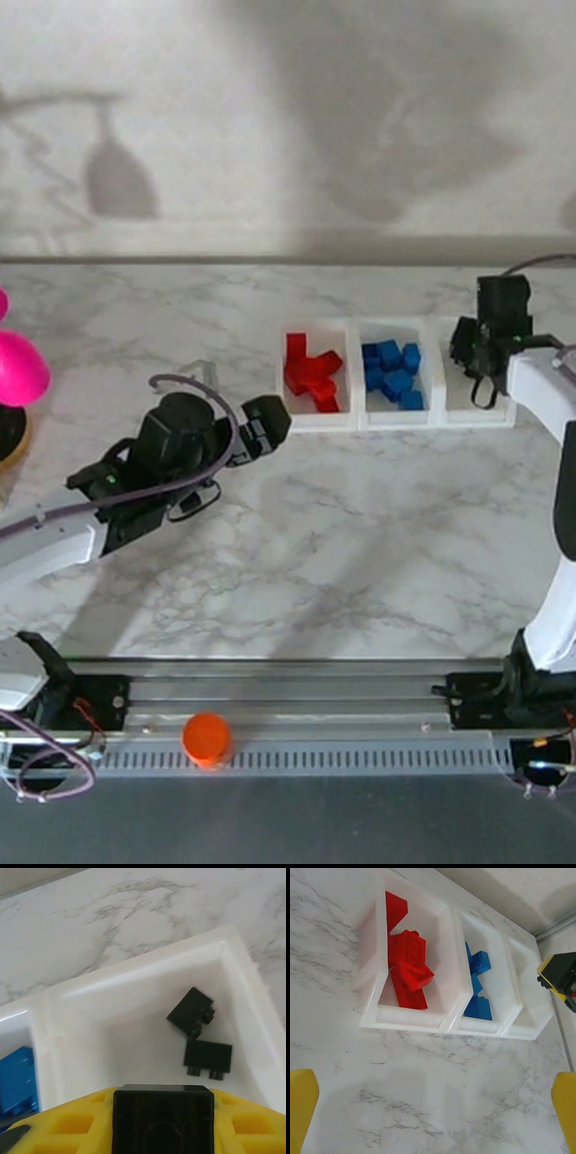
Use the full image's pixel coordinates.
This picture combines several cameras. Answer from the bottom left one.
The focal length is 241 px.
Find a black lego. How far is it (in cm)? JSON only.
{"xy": [163, 1114], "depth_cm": 7.3}
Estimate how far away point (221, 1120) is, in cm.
6.9
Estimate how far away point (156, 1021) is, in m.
0.207
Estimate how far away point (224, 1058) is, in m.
0.160
